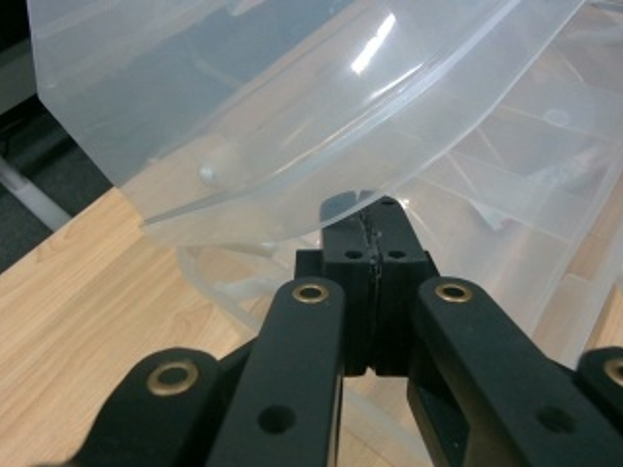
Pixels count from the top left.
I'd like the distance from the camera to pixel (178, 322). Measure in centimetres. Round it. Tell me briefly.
Looking through the camera, pixel (178, 322) is about 31 centimetres away.
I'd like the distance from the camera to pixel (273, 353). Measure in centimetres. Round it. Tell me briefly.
Looking through the camera, pixel (273, 353) is about 6 centimetres away.
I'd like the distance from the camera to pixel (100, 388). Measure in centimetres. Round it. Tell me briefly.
Looking through the camera, pixel (100, 388) is about 29 centimetres away.
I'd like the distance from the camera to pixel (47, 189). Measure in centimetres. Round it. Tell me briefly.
Looking through the camera, pixel (47, 189) is about 151 centimetres away.
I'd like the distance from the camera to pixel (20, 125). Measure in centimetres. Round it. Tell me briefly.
Looking through the camera, pixel (20, 125) is about 179 centimetres away.
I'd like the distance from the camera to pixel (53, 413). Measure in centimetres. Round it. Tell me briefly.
Looking through the camera, pixel (53, 413) is about 28 centimetres away.
